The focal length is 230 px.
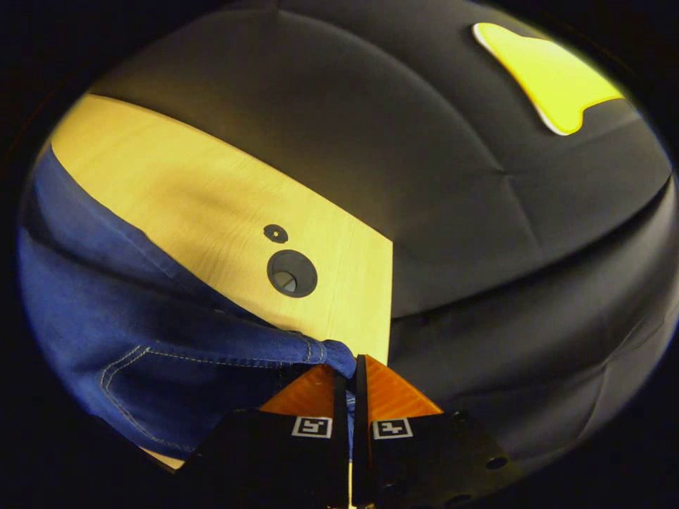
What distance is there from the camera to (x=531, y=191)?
0.596ft

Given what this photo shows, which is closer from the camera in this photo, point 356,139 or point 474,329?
point 356,139

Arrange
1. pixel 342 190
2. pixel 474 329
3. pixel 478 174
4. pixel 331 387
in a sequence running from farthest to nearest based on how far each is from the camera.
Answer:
pixel 474 329 → pixel 342 190 → pixel 478 174 → pixel 331 387

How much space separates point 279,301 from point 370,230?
0.180 metres

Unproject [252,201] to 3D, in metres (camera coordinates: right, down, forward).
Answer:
(-0.094, -0.064, 0.224)

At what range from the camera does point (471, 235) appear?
0.275 metres

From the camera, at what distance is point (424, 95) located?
5.45 inches

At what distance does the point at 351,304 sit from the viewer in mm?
229

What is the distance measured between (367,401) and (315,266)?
0.538 feet

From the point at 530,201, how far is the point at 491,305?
0.252 meters

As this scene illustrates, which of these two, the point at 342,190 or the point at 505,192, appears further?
the point at 342,190

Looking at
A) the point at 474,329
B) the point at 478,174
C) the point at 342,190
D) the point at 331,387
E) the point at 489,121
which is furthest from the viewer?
the point at 474,329

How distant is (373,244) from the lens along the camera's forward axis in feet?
0.990

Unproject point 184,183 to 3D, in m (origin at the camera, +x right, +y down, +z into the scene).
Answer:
(-0.161, -0.084, 0.184)

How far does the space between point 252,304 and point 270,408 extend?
0.367ft

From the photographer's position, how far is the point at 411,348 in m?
0.439

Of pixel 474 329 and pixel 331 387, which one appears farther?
pixel 474 329

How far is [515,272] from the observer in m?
0.307

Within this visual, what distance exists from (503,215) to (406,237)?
0.478ft

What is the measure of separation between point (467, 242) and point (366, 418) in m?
0.297

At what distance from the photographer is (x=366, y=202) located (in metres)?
0.282

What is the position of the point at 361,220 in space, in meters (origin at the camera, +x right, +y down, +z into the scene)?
(0.031, -0.054, 0.314)

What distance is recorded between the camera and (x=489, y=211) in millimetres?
231
